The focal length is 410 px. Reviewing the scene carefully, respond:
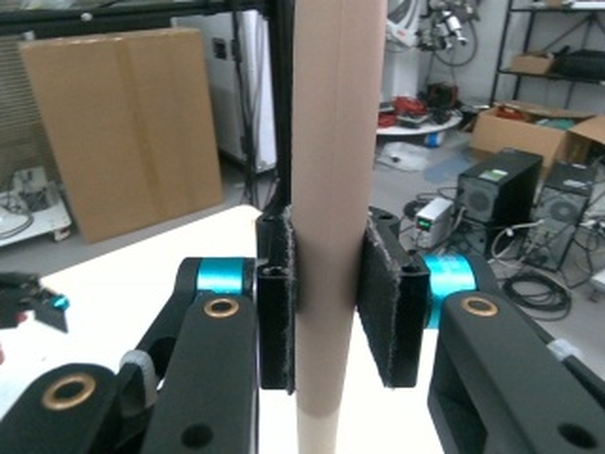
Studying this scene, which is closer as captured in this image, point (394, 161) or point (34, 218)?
point (34, 218)

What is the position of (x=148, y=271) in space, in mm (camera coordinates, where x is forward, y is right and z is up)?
(658, -251, -72)

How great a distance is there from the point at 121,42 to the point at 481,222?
1.64 metres

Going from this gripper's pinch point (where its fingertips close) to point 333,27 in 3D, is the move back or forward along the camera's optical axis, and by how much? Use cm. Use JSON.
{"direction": "back", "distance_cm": 4.0}

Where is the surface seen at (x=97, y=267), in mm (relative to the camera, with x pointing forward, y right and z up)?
(674, -345, -68)

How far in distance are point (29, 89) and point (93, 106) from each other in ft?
2.23

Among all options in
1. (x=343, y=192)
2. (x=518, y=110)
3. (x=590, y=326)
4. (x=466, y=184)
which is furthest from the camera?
(x=518, y=110)

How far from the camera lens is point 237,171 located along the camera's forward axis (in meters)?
2.59

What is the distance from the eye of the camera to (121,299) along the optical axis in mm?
598

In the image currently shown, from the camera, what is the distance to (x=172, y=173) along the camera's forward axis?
6.705 ft

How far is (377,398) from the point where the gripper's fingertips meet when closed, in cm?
38.5

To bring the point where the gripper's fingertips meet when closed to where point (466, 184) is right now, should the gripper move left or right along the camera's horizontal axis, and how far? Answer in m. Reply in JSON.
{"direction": "right", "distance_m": 0.632}

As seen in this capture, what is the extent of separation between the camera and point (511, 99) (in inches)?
118.35

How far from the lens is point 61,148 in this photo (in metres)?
1.71

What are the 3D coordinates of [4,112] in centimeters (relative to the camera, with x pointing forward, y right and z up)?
(203.8, -154.4, 59.4)

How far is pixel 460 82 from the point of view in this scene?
10.611ft

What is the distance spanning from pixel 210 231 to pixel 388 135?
92.02 inches

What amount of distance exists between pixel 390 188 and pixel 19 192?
2016mm

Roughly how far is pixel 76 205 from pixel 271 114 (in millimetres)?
987

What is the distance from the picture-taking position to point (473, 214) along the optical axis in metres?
1.66

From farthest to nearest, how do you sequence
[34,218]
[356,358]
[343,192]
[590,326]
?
[34,218] > [590,326] > [356,358] > [343,192]

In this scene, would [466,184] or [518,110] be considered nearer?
[466,184]

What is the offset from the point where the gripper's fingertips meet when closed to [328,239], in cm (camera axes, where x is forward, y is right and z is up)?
(-2.2, 0.3, 0.4)

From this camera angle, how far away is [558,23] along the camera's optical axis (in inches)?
104.31

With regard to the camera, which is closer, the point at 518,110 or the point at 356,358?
the point at 356,358

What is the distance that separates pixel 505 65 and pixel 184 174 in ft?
7.77

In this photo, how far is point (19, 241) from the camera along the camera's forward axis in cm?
196.6
